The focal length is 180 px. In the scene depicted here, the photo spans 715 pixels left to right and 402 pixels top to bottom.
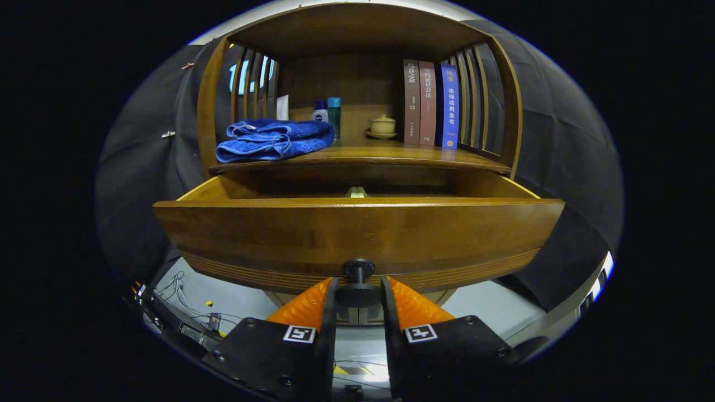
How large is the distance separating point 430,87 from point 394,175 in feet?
0.868

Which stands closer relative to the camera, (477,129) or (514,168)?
(514,168)

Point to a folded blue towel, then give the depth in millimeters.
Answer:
[273,139], 228 millimeters

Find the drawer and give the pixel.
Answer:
(357,234)

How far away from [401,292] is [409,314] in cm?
2.5

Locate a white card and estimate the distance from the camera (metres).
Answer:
[283, 107], 0.405 metres

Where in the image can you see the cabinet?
[357, 33]

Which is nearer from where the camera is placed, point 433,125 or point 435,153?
point 435,153

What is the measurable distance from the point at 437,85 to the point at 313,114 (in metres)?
0.353

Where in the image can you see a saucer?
(382, 135)

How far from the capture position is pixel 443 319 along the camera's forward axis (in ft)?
0.246

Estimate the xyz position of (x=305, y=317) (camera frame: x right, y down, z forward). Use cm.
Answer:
(-3.2, 7.1, 8.2)

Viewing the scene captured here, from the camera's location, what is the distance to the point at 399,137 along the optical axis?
46.1 centimetres

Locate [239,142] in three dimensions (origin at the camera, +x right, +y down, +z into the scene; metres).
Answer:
(-0.206, -0.129, 0.239)

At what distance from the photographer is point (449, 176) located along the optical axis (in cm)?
37.6

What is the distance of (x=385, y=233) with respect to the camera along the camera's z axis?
13.3 centimetres

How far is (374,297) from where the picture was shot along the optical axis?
112 millimetres

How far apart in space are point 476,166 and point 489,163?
46 mm

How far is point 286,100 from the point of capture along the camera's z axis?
394mm

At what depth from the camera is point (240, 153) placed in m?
0.224

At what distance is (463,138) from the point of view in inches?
15.16

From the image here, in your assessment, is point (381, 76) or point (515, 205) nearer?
point (515, 205)
